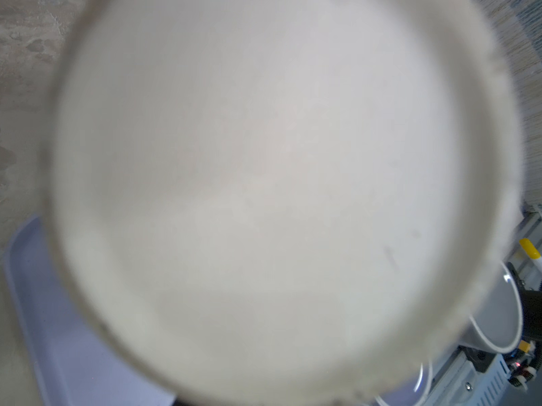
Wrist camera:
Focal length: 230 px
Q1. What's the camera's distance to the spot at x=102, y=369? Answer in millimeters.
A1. Roughly 167mm from the viewpoint.

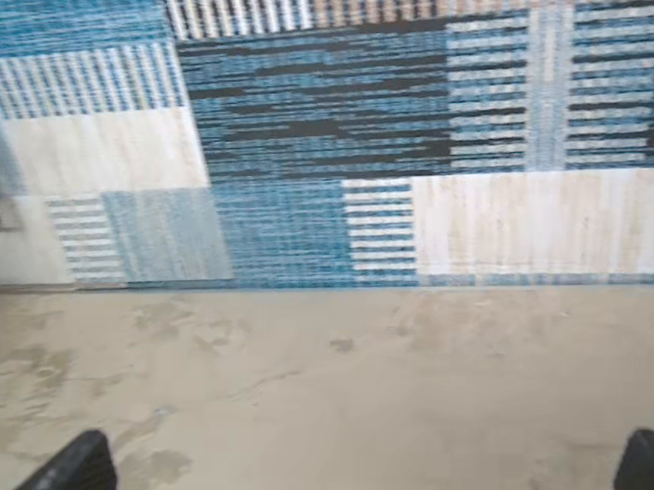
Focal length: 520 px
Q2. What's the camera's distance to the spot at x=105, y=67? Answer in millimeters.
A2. Roughly 501mm from the viewpoint.

